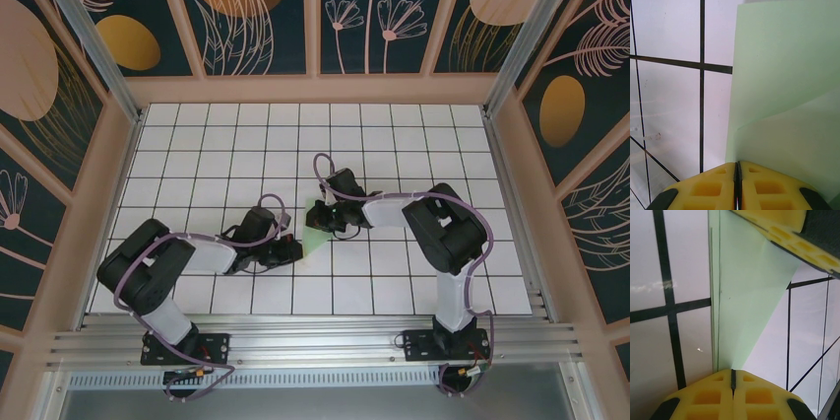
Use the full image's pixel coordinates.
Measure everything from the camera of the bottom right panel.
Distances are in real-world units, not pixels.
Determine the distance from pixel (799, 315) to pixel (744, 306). 3.1 inches
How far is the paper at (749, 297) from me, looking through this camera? 4.0 inches
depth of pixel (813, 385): 8.5 inches
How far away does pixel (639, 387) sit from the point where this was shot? 2.4 inches
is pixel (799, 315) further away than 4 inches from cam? Yes
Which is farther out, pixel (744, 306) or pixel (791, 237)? Pixel (744, 306)
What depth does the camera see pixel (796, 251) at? 3.7 inches
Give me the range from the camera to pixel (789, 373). 6.2 inches
